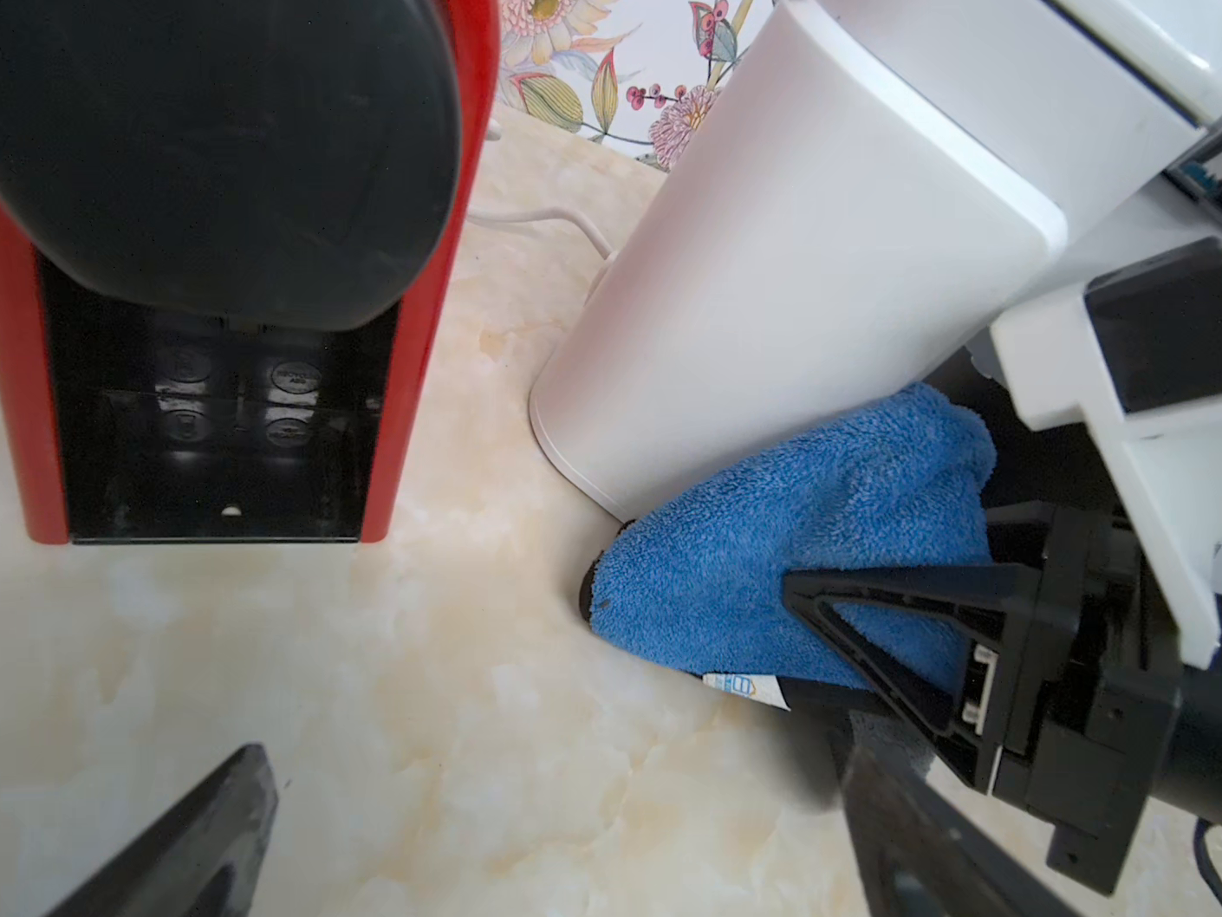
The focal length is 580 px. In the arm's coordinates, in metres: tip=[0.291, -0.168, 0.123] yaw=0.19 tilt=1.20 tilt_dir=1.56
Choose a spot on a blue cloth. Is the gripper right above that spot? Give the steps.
Blue cloth: at (862, 495)
Going straight down, the gripper lands at: (396, 860)
Error right in the image ≈ 0.114 m
Error up in the image ≈ 0.090 m
Image right, in the arm's axes = (cos(yaw), sin(yaw)) = (cos(0.19), sin(0.19)) = (0.982, 0.189)
Image up, in the arm's axes = (-sin(yaw), cos(yaw)) = (-0.189, 0.982)
Move = error right × image right + error up × image up = 0.114 × (0.982, 0.189) + 0.090 × (-0.189, 0.982) = (0.095, 0.110) m
Target = tip + move = (0.291, -0.168) + (0.095, 0.110) = (0.386, -0.058) m
Distance to move = √(0.095² + 0.110²) = 0.145 m
Lined up (within 0.02 m)? 0.145 ≥ 0.02, so no
